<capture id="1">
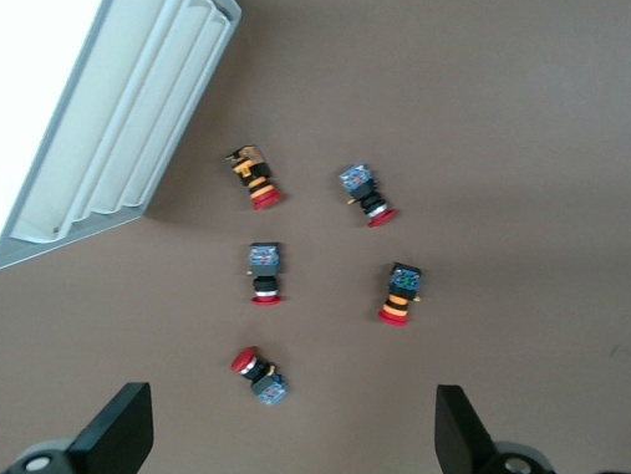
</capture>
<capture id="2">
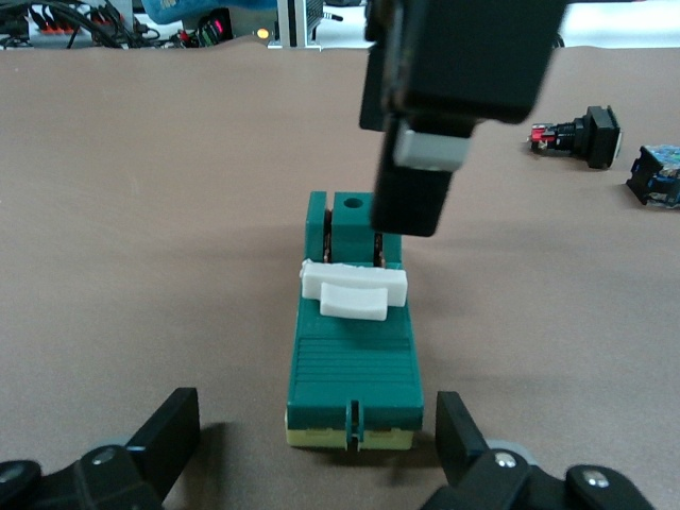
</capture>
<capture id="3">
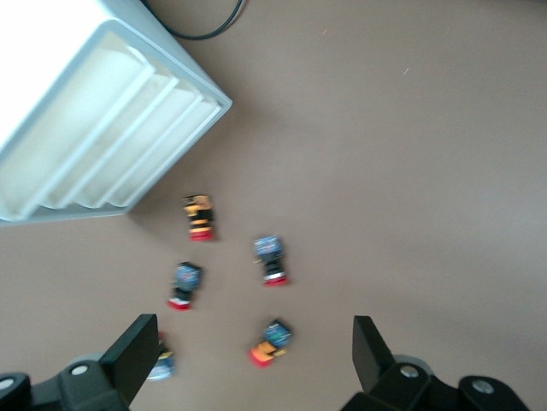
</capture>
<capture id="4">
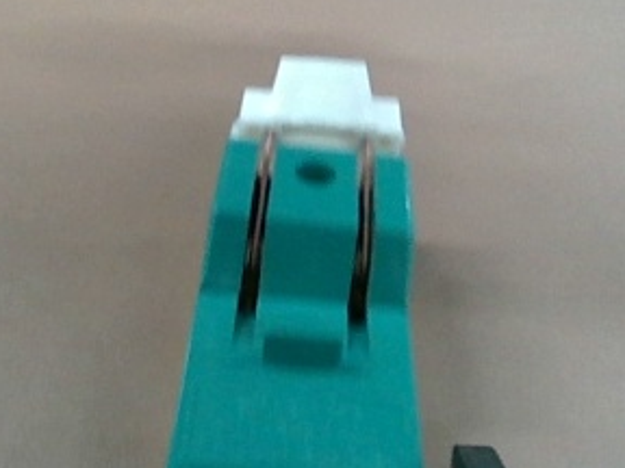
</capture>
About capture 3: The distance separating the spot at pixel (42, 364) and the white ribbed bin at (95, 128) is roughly 58.7 cm.
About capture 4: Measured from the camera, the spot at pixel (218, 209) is 16.5 cm away.
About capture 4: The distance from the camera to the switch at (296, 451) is 14.2 cm.
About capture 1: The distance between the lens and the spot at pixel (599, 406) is 65.5 cm.
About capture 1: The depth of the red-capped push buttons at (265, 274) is 61.5 cm.
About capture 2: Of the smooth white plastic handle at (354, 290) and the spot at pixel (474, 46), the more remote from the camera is the smooth white plastic handle at (354, 290).
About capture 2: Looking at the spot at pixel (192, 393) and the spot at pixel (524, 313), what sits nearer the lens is the spot at pixel (192, 393).
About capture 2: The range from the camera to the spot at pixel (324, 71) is 53.1 cm.
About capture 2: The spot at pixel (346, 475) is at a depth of 13.7 cm.
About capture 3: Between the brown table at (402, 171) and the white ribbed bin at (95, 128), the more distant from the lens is the brown table.
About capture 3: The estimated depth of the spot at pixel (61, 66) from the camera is 28.5 cm.
